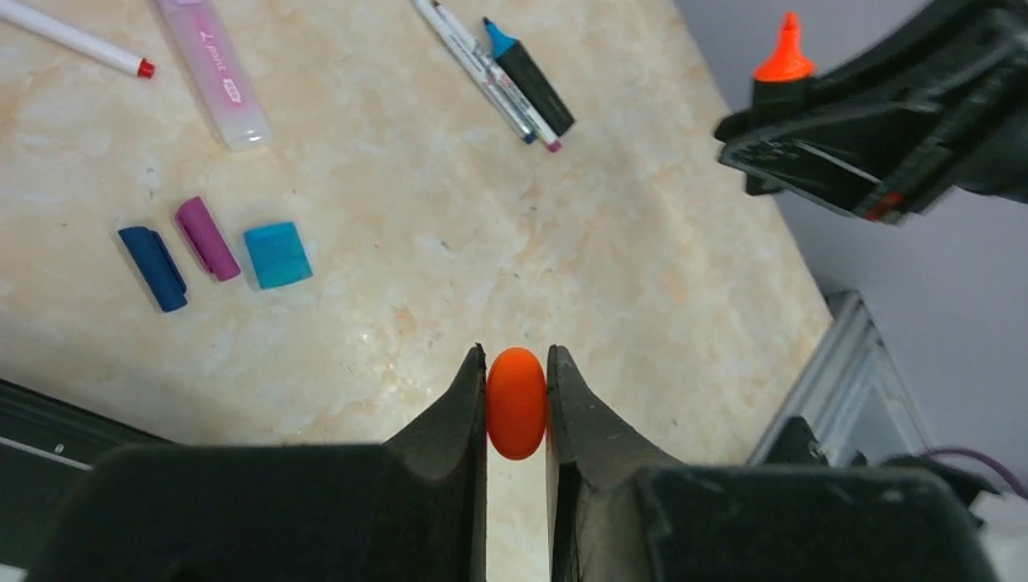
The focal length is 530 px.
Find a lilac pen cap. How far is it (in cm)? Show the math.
Position in the image: (194, 218)
Edge pixels: (185, 203), (228, 279)
Span in pixels = √((228 − 185)² + (279 − 203)²) = 87 px
Actual span ≈ 4.1 cm
Distance from the camera = focal length × actual span / span in pixels = 530 × 4.1 / 87 = 25.0 cm
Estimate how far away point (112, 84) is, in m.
0.252
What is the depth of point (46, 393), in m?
0.219
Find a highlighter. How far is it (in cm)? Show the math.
Position in the image: (201, 47)
Edge pixels: (193, 79), (238, 58)
Span in pixels = √((238 − 193)² + (79 − 58)²) = 50 px
Actual span ≈ 2.5 cm
Distance from the camera = focal length × actual span / span in pixels = 530 × 2.5 / 50 = 26.5 cm
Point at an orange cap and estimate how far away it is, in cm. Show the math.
Position in the image: (787, 67)
Edge pixels: (777, 47), (814, 68)
Span in pixels = √((814 − 777)² + (68 − 47)²) = 43 px
Actual span ≈ 2.0 cm
Distance from the camera = focal length × actual span / span in pixels = 530 × 2.0 / 43 = 24.7 cm
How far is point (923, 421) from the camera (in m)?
0.650
